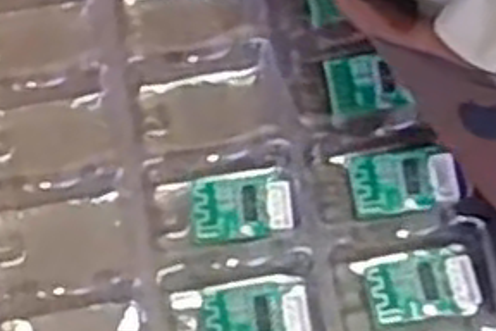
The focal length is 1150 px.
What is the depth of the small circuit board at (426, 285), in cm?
30.3
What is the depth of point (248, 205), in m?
0.305
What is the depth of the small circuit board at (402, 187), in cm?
31.3
